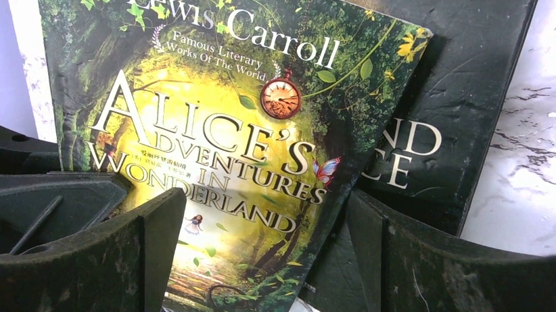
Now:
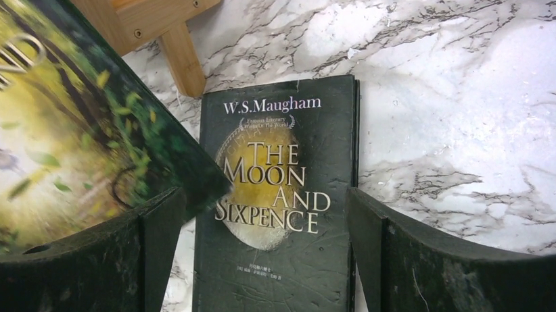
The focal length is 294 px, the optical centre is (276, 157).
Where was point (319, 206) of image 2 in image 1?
[417, 146]
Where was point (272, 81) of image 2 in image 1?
out of view
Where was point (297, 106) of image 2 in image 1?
out of view
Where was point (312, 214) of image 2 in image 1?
[401, 157]
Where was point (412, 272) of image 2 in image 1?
on the gripper
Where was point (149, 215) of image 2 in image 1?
on the gripper
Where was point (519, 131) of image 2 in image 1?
out of view
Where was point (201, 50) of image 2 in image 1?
out of view
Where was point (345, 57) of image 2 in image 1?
out of view
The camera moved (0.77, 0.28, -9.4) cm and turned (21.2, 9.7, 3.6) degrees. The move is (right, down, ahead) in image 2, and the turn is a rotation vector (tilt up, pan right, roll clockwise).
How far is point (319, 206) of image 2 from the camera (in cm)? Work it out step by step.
In image 1: (417, 146)
Lens distortion: small
With the camera's turn undone = (417, 146) rotated by (-21.2, -9.7, -3.6) degrees = (367, 248)
Disparity in x = 367 - 319 = 48 px
Pixels from centre = 367 - 276 = 91 px
Depth = (focal length * move right - pixels from centre * move ahead) / disparity = (294 * 0.77 - 91 * (-9.4)) / 48 = (226.38 - (-855.4)) / 48 = 1081.78 / 48 = 22.5 cm
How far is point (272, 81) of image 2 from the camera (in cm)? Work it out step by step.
In image 1: out of view, so can't triangulate
Depth by eye ≈ 27.0 cm
